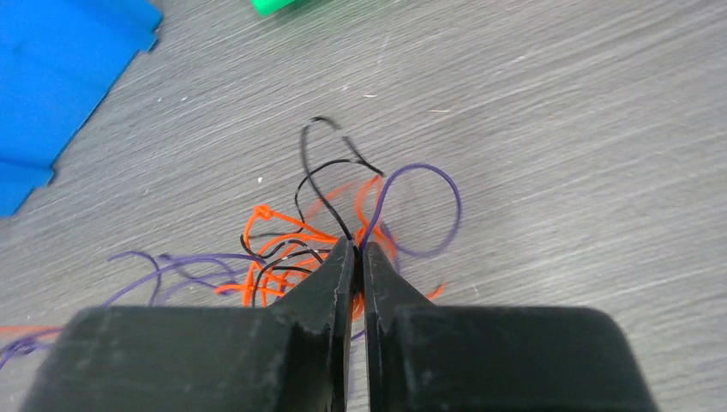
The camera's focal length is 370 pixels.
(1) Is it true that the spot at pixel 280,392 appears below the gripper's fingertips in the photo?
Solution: yes
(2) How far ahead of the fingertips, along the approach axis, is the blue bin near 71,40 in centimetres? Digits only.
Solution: 16.0
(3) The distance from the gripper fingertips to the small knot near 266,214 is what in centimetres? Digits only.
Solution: 12.4
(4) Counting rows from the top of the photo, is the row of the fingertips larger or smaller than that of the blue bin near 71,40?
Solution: larger
